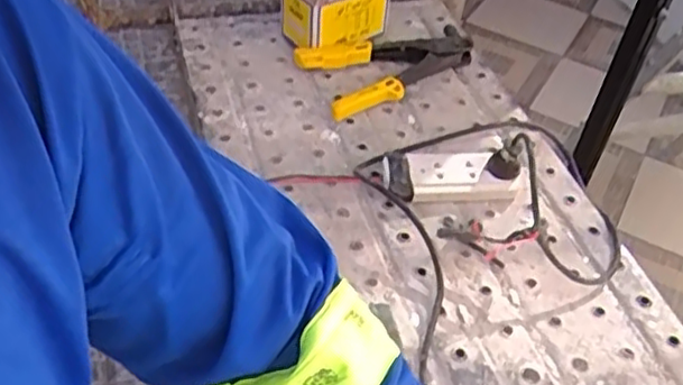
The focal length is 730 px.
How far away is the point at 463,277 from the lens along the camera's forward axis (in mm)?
757

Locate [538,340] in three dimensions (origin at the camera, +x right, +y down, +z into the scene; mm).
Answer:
(194, 146, 713)

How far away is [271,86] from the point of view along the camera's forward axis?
3.197 ft

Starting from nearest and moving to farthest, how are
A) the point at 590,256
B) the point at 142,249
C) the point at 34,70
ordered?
the point at 34,70 → the point at 142,249 → the point at 590,256

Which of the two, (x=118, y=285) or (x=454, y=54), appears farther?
(x=454, y=54)

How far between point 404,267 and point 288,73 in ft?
1.21

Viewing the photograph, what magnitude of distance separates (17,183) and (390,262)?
563 mm

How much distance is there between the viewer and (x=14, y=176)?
230 mm

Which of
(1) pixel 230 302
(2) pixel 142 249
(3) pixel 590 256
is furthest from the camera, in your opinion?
(3) pixel 590 256

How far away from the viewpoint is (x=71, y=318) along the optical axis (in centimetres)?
25.0

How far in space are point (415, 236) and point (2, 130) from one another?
58.0cm

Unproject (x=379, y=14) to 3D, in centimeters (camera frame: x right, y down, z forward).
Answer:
(5.4, -25.3, 102.8)

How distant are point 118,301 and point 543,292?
0.55 meters

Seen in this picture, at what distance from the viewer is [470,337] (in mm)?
704

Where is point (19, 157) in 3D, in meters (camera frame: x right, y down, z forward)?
(-0.103, -0.011, 0.232)

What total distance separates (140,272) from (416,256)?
0.50m

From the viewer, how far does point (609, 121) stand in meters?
2.04

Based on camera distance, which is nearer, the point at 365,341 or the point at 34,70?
the point at 34,70

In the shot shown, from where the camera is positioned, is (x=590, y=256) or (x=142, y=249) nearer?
(x=142, y=249)

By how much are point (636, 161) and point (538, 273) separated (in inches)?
85.72

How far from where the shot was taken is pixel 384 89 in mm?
953

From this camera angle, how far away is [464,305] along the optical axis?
0.73 m

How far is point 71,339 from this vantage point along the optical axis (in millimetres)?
256
